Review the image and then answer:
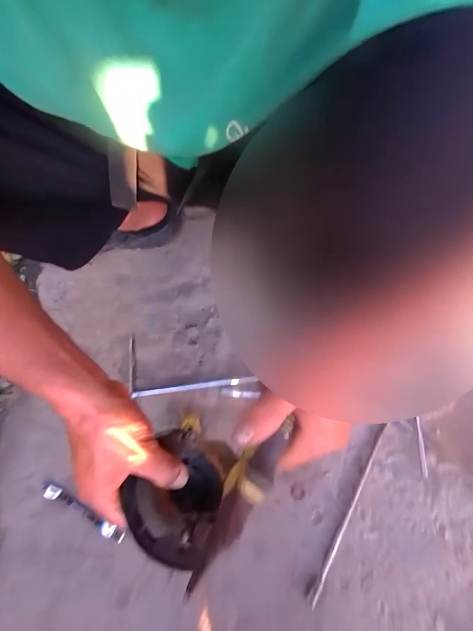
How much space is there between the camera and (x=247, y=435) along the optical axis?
23.8 centimetres

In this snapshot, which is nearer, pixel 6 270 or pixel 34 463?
pixel 6 270

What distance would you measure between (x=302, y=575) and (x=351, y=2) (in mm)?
552

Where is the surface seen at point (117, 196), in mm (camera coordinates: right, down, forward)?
(-148, -147, 396)

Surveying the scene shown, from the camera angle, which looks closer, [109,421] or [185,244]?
[109,421]

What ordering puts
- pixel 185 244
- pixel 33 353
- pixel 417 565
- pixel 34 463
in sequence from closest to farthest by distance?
pixel 33 353
pixel 417 565
pixel 34 463
pixel 185 244

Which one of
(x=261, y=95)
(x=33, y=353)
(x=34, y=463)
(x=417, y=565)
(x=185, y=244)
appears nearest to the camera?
(x=261, y=95)

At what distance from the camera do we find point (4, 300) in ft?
0.878

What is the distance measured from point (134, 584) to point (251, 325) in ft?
1.292

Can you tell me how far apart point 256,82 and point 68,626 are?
617 millimetres

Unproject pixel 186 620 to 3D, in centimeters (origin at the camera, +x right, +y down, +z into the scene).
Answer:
(-6.3, 38.2, 40.4)

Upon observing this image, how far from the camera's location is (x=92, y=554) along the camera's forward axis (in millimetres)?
431

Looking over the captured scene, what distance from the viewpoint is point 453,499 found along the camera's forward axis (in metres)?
0.441

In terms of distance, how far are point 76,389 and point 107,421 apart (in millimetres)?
36

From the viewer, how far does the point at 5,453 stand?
0.489m

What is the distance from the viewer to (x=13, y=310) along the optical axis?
10.56 inches

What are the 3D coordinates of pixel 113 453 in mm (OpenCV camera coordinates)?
(-100, 112, 260)

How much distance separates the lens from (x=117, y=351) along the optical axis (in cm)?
54.6

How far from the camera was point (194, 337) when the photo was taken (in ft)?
1.830

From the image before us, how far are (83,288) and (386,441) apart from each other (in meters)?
0.571

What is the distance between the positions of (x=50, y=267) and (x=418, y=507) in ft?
2.335

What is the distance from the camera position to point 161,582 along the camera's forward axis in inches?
16.50

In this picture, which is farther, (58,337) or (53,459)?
(53,459)
